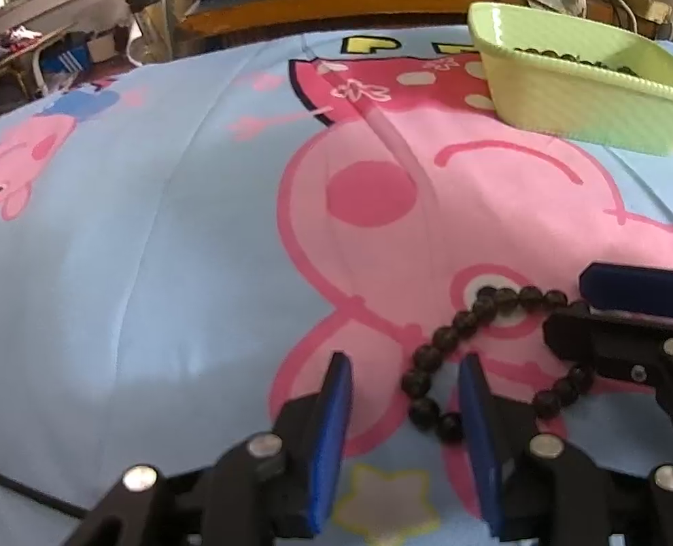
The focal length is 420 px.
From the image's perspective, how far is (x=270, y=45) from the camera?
1.188ft

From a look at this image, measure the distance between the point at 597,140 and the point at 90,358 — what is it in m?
0.28

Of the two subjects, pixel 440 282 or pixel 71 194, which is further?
pixel 71 194

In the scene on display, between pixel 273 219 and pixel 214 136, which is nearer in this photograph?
pixel 273 219

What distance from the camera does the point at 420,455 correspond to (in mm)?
107

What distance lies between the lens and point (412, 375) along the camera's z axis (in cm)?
12.0

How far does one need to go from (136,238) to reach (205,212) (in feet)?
0.12

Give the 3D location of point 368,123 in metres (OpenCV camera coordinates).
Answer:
(0.017, -0.086, 0.231)

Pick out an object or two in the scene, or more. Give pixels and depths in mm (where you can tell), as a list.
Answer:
- dark beaded bracelet (468, 320)
- cartoon pig bedsheet (91, 249): 177 mm
- green plastic basket (594, 113): 192 mm
- wooden desk (329, 8): 400 mm

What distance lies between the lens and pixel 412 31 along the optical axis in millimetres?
379

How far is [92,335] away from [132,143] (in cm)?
15.0

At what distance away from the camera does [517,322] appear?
0.13 metres

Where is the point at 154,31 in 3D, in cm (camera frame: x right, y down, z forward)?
(-55.1, -67.8, 97.9)

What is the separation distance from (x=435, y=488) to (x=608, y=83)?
8.21 inches

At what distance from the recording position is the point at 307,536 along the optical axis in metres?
0.07

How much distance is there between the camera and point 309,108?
0.25 m

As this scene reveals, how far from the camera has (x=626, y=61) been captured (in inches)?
10.52
